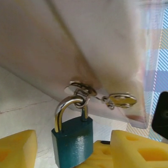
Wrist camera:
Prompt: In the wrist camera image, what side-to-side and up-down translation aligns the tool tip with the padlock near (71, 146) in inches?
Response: 0.0 inches left, then 0.2 inches down.

